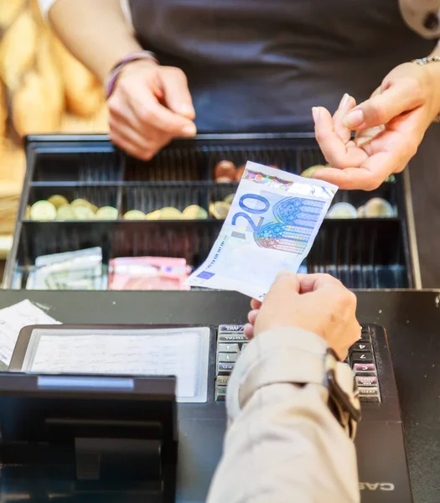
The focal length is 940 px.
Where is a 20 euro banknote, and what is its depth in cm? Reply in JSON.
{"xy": [264, 230], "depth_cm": 75.2}
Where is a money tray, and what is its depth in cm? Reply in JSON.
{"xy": [198, 187], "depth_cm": 92.9}
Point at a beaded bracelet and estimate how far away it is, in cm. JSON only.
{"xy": [123, 64], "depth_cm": 97.9}
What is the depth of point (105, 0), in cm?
101.4
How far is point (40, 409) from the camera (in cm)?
60.6
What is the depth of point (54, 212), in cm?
92.1
